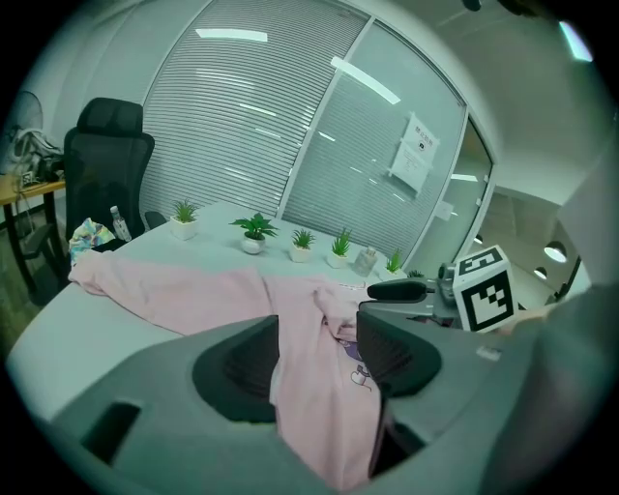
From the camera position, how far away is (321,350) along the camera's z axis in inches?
7.00

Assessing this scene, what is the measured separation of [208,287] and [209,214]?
387 mm

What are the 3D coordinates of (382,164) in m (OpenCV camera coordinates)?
(0.420, -0.496, 0.791)

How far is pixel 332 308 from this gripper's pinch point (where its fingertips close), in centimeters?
14.0

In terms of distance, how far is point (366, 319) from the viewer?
0.266 ft

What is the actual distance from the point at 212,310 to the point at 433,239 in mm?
1907

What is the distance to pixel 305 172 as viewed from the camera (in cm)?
74.1

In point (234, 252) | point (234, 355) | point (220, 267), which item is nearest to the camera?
point (234, 355)

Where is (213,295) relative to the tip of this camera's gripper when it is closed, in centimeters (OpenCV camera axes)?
(-16.6, 2.6, 8.5)

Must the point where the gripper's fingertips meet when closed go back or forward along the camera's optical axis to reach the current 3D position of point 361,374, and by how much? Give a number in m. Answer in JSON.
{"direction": "forward", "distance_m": 0.051}

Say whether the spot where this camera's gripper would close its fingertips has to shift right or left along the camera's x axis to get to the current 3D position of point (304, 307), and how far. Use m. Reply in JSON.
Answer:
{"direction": "left", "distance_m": 0.026}

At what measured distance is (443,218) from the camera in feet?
4.300

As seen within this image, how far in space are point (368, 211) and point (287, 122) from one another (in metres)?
0.698

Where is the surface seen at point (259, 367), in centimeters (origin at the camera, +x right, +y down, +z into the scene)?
(-3.0, 6.7, 6.3)

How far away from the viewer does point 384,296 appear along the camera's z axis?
0.640ft

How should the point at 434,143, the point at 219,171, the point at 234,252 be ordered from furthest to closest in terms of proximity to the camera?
the point at 434,143
the point at 219,171
the point at 234,252

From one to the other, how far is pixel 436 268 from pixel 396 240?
106.3 centimetres

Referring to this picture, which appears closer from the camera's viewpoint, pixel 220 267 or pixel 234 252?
pixel 220 267

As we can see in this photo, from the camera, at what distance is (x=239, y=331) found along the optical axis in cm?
6.2

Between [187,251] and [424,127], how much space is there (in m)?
1.391

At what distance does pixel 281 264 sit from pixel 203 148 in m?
0.777

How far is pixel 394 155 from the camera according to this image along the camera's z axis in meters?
0.775

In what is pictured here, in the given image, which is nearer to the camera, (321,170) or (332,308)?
(332,308)

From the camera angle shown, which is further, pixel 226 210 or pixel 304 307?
pixel 226 210

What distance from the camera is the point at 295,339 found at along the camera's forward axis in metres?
0.180

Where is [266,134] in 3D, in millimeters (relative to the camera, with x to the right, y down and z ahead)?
(-244, -558, 618)

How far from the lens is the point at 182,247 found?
0.828ft
